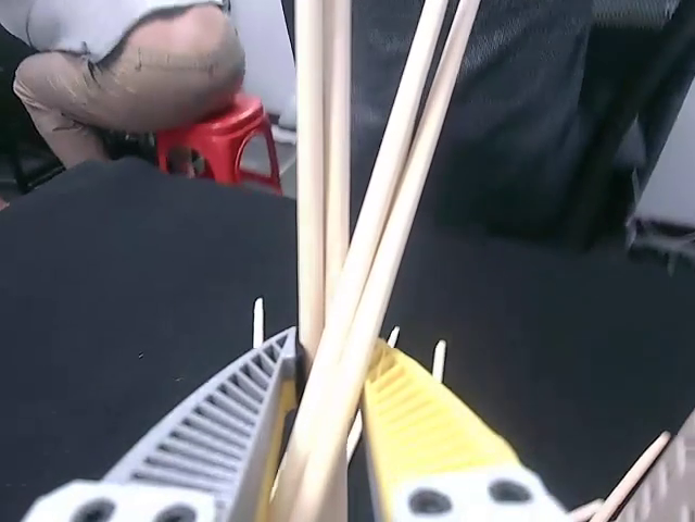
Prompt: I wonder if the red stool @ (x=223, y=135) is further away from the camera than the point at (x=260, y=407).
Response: yes

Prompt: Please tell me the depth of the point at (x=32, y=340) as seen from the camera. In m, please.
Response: approx. 0.334 m

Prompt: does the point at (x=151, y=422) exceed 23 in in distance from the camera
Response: no

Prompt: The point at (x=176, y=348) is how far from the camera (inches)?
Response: approx. 13.0 in

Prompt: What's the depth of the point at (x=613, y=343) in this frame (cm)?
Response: approx. 33.9 cm

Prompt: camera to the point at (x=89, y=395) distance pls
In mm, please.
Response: approx. 301 mm

